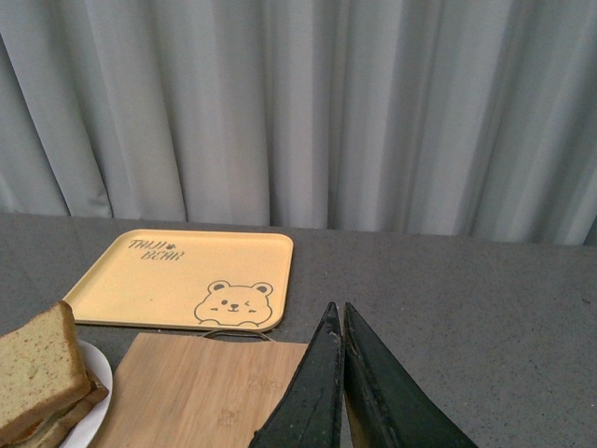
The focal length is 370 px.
what is distance of point x=494, y=194 to the camera
Reply in plain English. Roughly 67.4 centimetres from the viewpoint.
How far does point x=384, y=399 lie from the point of view of this shot? Reply in plain English. It's about 6.6 centimetres away.
Please tell me the depth of point x=483, y=193 as seen from the camera. Reply in plain English. Close to 68.5 centimetres.
Point x=29, y=347 vs point x=305, y=421, which is nearer the lens? Reply in plain English. Point x=305, y=421 is nearer.
Work out how far point x=384, y=399 is from point x=420, y=422. Reply in plain English. Roughly 0.7 centimetres.
